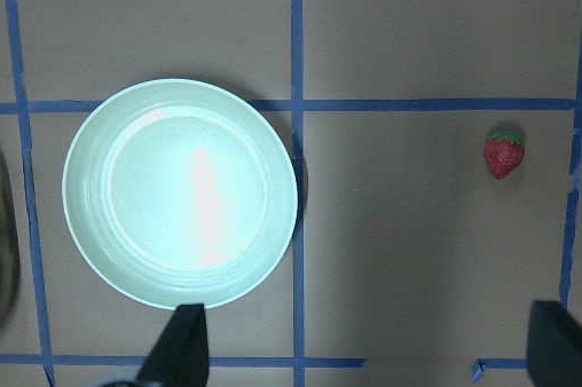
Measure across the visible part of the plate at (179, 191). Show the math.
Actual span ≈ 19.7 cm
Edges: (63, 197), (296, 190)
Apparent span = √((296 − 63)² + (197 − 190)²) = 233 px
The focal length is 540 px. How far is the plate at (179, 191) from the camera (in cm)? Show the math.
Distance from the camera = focal length × actual span ÷ apparent span = 540 × 19.7 ÷ 233 = 45.7 cm
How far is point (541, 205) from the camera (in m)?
0.468
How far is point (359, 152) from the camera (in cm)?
46.2
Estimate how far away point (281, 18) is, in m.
0.443
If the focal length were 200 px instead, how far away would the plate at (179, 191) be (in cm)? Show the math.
Distance from the camera = focal length × actual span ÷ apparent span = 200 × 19.7 ÷ 233 = 16.9 cm
